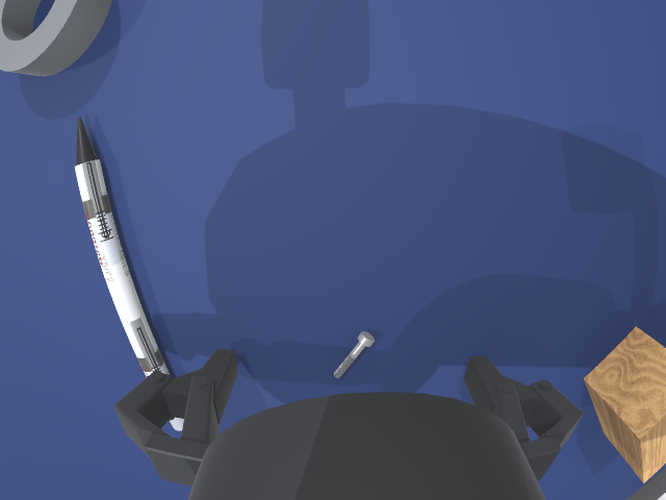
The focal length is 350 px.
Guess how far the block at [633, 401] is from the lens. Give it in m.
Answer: 0.106 m
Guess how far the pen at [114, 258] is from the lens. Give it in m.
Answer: 0.103 m
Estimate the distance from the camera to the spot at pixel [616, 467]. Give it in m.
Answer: 0.177 m
